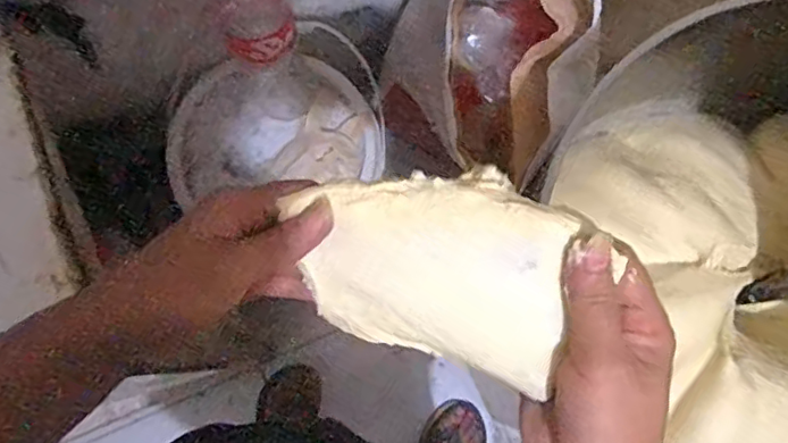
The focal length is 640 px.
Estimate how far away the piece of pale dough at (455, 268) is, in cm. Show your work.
Opposite edges: (278, 202), (562, 302)
Actual size: about 14.8 cm
Size in pixels = sqrt((562 - 278)^2 + (302 - 202)^2) = 301 px
Distance = focal length * actual size / size in pixels = 640 * 14.8 / 301 = 31.5 cm
